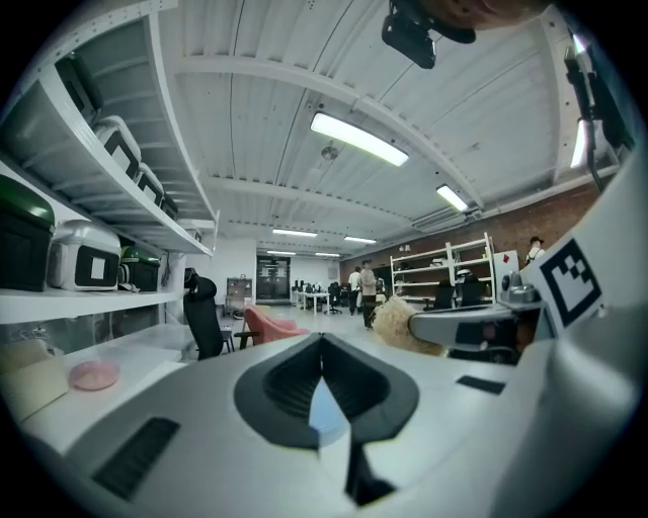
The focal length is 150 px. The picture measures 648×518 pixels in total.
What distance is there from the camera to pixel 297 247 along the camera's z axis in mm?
5600

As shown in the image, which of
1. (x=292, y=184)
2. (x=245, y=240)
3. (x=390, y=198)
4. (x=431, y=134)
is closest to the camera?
(x=431, y=134)

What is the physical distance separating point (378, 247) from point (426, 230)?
1.860 meters

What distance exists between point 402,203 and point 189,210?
13.203 ft

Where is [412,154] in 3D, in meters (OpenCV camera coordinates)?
(1.370, -1.595, 1.852)

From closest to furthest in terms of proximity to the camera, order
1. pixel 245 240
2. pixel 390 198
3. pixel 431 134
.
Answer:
pixel 431 134 → pixel 390 198 → pixel 245 240

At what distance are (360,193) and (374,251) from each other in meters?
3.190

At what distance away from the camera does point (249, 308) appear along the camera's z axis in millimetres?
1458

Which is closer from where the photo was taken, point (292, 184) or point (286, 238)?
point (292, 184)

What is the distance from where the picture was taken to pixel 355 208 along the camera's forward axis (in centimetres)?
338.6

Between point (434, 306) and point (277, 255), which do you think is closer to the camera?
point (434, 306)

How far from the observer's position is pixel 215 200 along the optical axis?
288.4 cm

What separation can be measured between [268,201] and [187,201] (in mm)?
2144

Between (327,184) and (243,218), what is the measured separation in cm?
255.2

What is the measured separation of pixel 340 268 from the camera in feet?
20.899

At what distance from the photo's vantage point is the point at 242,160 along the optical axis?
6.438ft

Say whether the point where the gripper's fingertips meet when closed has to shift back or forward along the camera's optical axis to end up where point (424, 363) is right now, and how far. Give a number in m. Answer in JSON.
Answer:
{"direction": "back", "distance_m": 0.056}

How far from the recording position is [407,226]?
4.127 m

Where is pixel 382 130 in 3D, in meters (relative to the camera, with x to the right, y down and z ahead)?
(0.759, -1.643, 1.523)

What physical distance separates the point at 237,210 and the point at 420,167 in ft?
13.263

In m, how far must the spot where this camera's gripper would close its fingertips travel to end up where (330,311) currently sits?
5.682

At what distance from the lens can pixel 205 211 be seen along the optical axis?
139.5 centimetres

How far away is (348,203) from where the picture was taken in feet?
10.860

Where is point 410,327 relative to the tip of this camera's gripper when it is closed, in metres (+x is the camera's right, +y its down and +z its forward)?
(0.092, 0.025, 0.041)

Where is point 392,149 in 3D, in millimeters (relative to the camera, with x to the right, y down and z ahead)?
(795, -1251, 1427)

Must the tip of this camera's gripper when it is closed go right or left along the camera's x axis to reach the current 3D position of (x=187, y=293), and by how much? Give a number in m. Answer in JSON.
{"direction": "left", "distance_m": 0.920}

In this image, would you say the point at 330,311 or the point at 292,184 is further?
the point at 330,311
